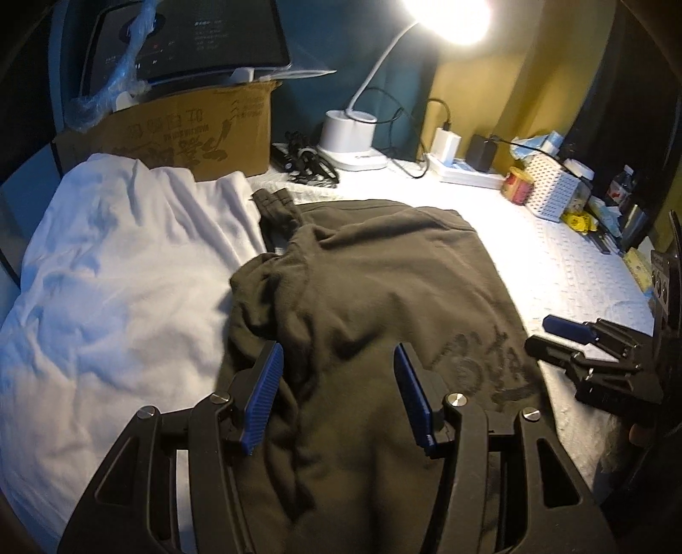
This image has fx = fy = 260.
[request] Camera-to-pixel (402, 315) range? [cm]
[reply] It's about 18.2 cm away.
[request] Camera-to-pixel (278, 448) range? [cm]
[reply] It's about 11.8 cm away.
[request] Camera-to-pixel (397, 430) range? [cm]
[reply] It's about 12.9 cm away.
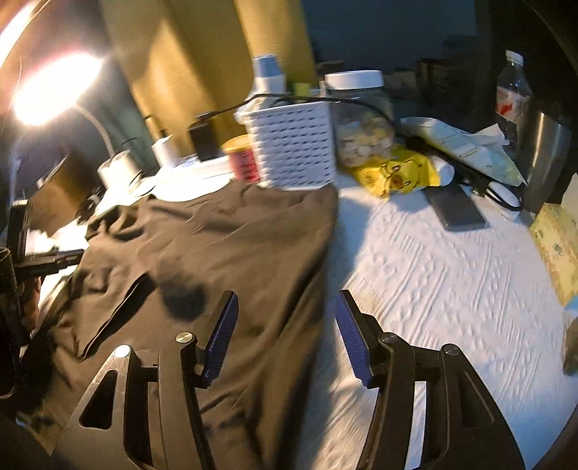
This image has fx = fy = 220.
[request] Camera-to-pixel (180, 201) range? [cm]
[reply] It's about 32.3 cm away.
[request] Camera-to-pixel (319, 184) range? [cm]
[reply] It's about 27.4 cm away.
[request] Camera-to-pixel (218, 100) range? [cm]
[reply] It's about 31.1 cm away.
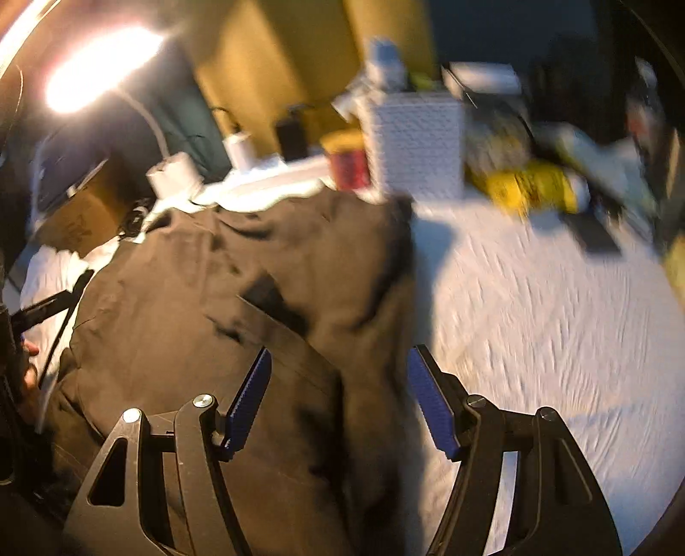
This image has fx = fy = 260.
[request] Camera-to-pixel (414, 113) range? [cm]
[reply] It's about 19.1 cm away.
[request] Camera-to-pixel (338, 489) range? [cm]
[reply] It's about 10.5 cm away.
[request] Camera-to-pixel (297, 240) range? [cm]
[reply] It's about 23.1 cm away.
